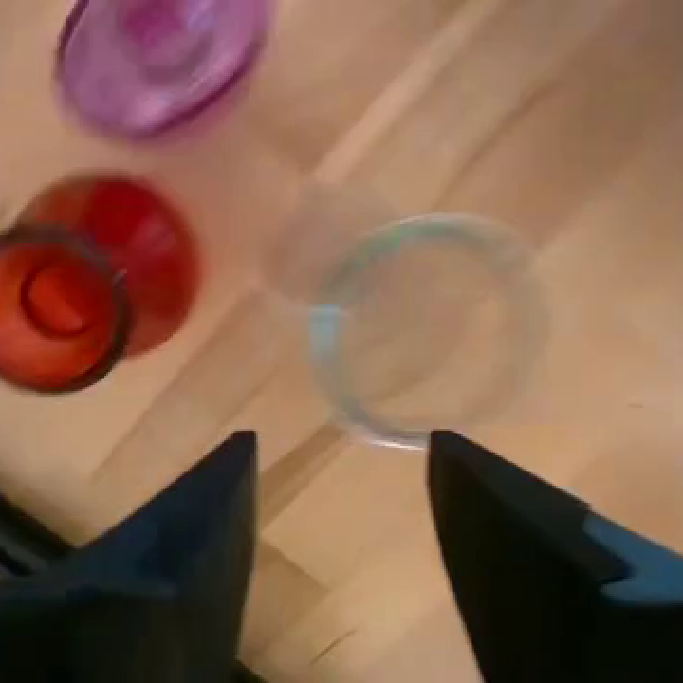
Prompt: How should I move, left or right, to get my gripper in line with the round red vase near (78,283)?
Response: I'm going with left.

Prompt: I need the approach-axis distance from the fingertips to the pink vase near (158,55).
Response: Roughly 7.6 cm.

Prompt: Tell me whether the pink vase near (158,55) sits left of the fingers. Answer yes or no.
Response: yes

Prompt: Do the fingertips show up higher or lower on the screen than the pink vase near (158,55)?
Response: The fingertips are lower in the 2D image.

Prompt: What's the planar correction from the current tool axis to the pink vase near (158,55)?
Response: Move 4.3 cm to the left and 7.2 cm up.

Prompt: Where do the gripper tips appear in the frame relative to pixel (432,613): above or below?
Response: In the frame, the gripper tips are above pixel (432,613).

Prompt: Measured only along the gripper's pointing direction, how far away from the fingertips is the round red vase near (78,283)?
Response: About 5.4 cm.

